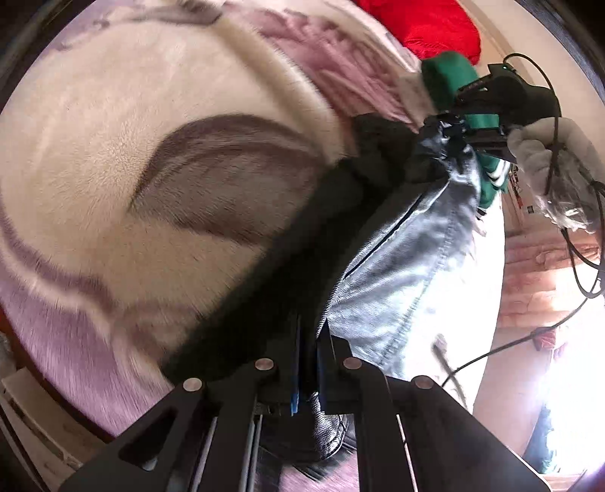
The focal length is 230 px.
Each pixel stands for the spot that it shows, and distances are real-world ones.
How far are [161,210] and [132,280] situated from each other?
54mm

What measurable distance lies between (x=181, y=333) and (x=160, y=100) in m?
0.20

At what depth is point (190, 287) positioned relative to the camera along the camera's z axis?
0.14m

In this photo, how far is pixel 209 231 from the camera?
15.3 centimetres

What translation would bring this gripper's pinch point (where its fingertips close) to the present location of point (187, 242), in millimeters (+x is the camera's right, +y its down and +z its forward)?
(-85, -43, 16)

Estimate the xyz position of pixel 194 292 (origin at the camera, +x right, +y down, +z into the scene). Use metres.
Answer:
(-0.077, 0.026, 0.143)

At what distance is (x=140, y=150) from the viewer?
0.13m

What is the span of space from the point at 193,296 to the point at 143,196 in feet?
0.27

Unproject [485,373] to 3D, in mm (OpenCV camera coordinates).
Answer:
(1005, 684, 902)

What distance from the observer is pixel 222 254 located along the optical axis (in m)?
0.15

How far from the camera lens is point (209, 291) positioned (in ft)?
0.48

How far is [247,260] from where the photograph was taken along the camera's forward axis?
0.16 meters

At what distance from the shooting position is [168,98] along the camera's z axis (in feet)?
0.47

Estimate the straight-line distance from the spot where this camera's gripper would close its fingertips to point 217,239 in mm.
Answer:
81

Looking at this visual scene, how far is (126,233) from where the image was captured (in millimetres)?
129

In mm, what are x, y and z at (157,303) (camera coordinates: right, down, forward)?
(-103, 34, 132)

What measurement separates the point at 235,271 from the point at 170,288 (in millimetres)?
48

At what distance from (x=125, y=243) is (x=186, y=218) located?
51 mm

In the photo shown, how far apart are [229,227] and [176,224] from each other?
0.04m

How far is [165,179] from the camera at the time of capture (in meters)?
0.14
